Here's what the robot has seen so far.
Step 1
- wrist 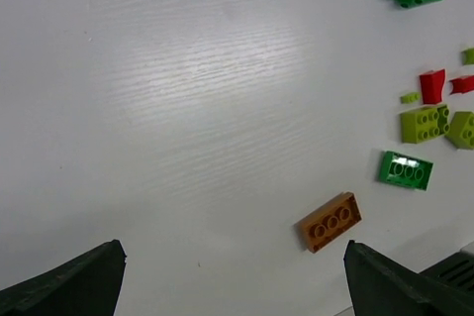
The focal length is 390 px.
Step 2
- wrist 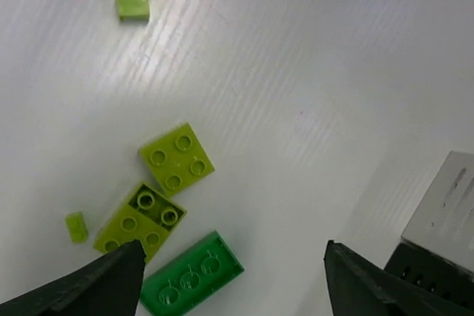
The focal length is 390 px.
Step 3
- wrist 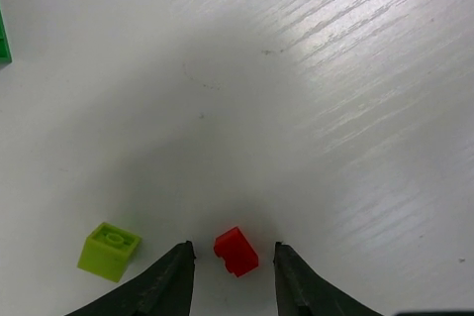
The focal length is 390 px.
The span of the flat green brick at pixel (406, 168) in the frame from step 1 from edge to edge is 1.3 inches.
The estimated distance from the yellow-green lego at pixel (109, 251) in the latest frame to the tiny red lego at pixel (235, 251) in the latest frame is 1.8 inches.
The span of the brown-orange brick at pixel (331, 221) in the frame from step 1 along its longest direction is 2.7 inches.
